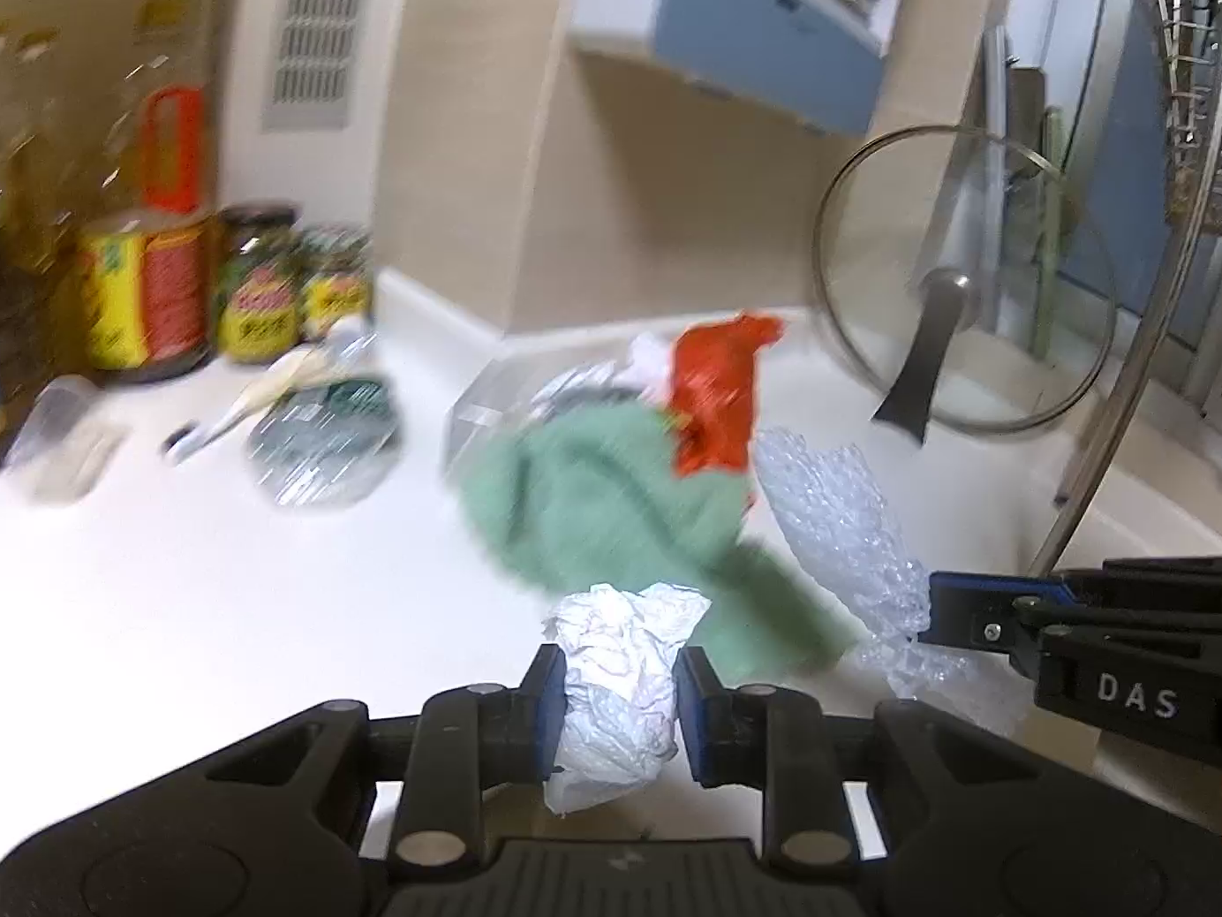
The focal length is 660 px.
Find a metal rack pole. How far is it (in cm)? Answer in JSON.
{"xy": [1111, 436], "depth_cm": 34.5}
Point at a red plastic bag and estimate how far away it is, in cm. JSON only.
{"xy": [718, 401], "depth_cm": 42.5}
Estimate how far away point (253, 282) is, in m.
0.421
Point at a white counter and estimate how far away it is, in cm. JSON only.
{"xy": [157, 578], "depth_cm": 26.5}
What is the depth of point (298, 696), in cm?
23.8
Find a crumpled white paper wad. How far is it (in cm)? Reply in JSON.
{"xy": [616, 675], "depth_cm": 13.8}
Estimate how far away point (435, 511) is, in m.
0.361
